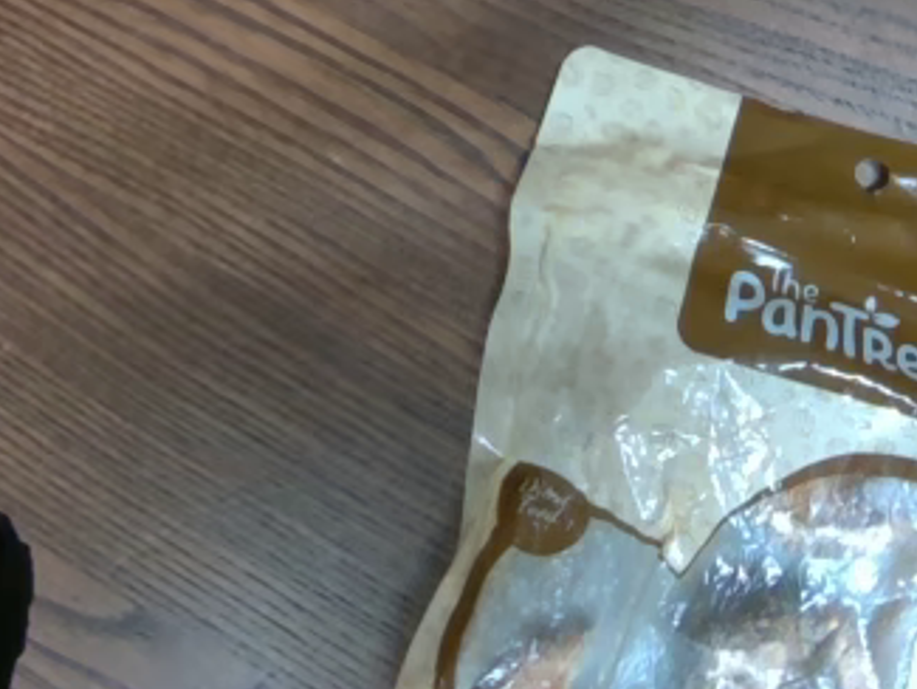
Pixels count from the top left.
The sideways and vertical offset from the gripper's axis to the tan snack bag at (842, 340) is 7.5 cm to the right and 3.4 cm down.
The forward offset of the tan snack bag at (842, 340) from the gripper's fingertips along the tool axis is 9.8 cm.
